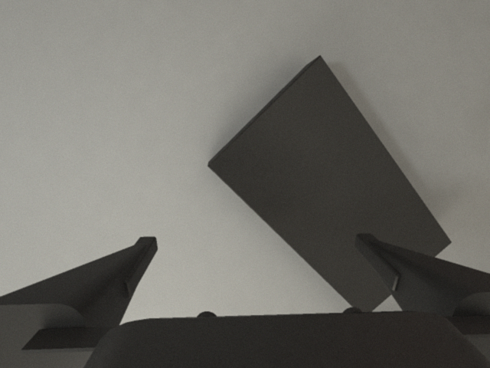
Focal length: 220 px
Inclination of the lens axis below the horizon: 74 deg
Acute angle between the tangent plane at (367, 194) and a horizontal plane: 0 deg
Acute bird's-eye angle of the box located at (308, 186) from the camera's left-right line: 47 deg
